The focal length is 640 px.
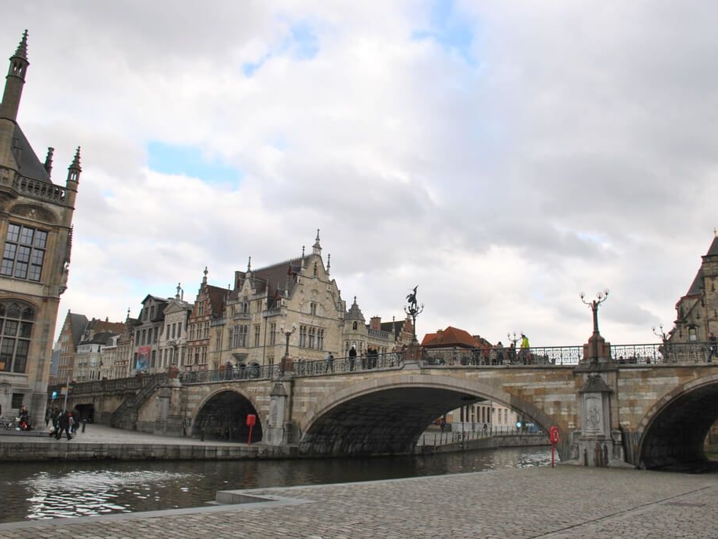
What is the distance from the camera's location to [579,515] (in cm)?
1019

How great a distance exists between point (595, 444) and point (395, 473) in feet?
34.0

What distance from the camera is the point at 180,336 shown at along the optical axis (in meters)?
69.0

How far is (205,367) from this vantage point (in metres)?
63.7

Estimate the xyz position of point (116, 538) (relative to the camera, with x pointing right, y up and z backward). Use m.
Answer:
(-2.74, -3.04, -7.22)

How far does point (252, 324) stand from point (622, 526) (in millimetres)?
53576

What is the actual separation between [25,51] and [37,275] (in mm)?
11283

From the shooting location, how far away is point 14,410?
2937 centimetres

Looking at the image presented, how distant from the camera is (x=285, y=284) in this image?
201ft

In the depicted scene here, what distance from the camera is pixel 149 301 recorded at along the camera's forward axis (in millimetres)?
76176

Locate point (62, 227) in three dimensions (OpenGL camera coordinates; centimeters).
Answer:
(-1468, 206, -3167)

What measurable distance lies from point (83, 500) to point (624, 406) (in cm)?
1897

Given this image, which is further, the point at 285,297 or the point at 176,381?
the point at 285,297

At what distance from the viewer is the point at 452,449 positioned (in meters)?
49.5

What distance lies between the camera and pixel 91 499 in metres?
16.1

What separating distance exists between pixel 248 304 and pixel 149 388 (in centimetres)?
1623

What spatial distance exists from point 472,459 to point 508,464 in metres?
3.55

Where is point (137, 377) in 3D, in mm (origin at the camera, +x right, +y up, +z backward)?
(-17212, -8370, -49563)

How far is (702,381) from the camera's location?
75.6 feet

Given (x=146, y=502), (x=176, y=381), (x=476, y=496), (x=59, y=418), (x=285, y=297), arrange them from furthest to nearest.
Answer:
1. (x=285, y=297)
2. (x=176, y=381)
3. (x=59, y=418)
4. (x=146, y=502)
5. (x=476, y=496)

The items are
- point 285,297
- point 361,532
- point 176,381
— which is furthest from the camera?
point 285,297

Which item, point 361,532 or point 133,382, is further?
point 133,382

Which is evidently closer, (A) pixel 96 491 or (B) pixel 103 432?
(A) pixel 96 491
